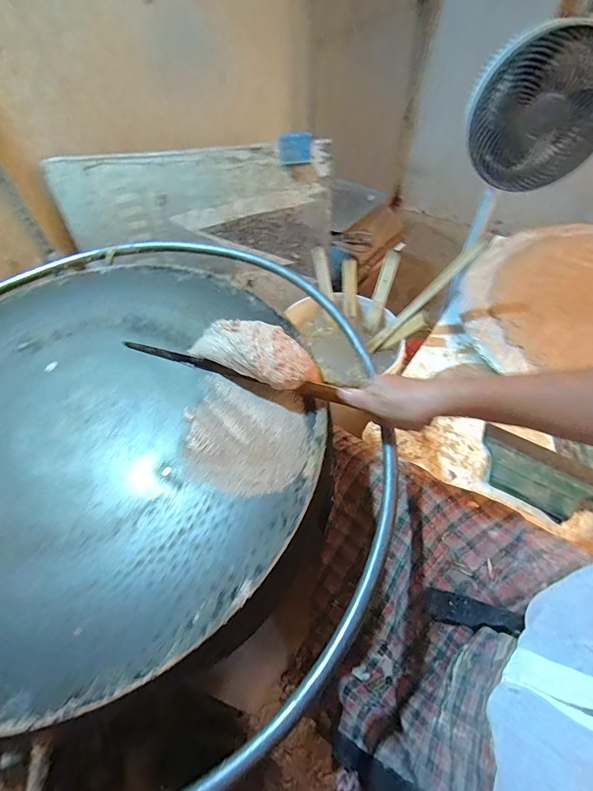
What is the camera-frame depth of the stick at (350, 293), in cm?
90.2
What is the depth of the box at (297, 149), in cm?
82.0
